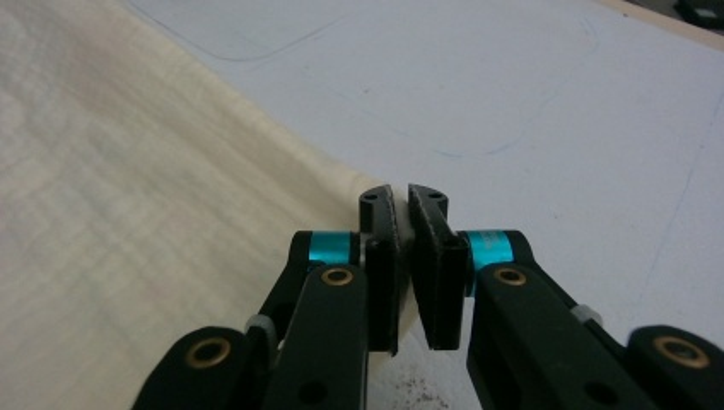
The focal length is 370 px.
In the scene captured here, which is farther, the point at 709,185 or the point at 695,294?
the point at 709,185

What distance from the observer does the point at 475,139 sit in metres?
0.18

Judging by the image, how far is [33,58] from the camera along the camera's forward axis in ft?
0.65

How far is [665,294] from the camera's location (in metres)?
0.13

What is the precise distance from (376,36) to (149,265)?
0.578 ft

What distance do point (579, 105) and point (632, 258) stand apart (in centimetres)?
9.1

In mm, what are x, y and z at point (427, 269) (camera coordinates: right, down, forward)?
(15, 14, 83)

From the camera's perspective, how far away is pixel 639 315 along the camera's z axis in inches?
5.08

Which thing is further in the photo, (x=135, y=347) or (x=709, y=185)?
(x=709, y=185)

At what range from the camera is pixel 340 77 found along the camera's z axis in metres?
0.20

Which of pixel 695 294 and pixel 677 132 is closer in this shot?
pixel 695 294

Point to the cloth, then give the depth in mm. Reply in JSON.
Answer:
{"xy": [128, 171], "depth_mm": 156}

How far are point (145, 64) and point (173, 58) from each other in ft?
0.05

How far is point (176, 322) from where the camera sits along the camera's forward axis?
12.0 cm

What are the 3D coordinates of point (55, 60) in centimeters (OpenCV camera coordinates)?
(-16.4, -7.7, 19.7)

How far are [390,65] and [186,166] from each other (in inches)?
4.72

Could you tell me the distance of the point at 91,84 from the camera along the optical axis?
0.19m

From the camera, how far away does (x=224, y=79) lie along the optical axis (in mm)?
194
